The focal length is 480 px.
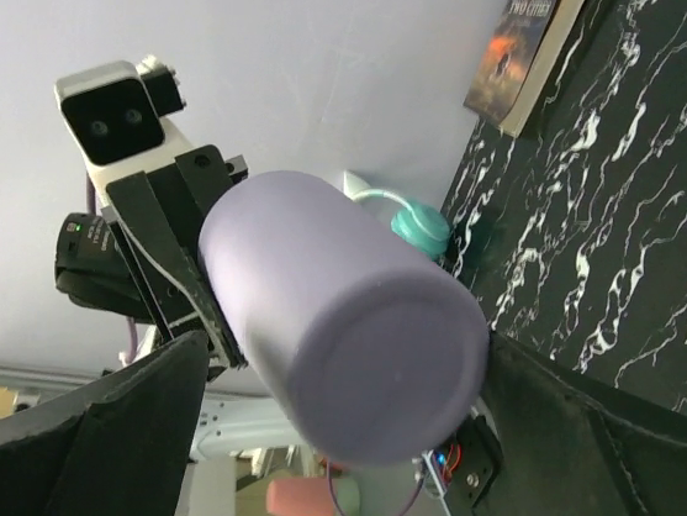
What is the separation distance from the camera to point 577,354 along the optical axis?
0.448m

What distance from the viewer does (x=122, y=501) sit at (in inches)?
3.61

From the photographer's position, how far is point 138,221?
22.4cm

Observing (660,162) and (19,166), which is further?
(19,166)

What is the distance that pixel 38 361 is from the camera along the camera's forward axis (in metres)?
0.798

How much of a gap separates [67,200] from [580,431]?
2.503 feet

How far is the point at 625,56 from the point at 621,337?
0.273 meters

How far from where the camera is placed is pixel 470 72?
717 millimetres

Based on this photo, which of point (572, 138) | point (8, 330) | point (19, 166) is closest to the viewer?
point (572, 138)

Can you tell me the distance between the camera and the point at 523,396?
0.112 m

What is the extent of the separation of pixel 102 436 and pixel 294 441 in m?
0.501

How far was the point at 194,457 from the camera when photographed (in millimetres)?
547

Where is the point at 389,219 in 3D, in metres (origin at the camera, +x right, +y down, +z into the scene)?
(0.073, -0.061, 0.771)

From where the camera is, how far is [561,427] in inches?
3.60

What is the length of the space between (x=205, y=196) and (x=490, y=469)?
1.454ft

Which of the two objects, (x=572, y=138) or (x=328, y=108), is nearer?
(x=572, y=138)

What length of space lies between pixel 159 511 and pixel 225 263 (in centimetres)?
9.2

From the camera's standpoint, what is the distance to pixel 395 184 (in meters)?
0.776

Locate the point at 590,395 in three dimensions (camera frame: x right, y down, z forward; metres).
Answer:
(0.047, 0.026, 0.090)

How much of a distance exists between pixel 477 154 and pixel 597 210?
260 millimetres

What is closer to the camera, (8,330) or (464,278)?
(464,278)

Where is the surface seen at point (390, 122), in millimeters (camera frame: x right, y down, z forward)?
(70, -202, 731)

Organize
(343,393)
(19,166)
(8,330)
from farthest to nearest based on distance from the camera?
(8,330) → (19,166) → (343,393)
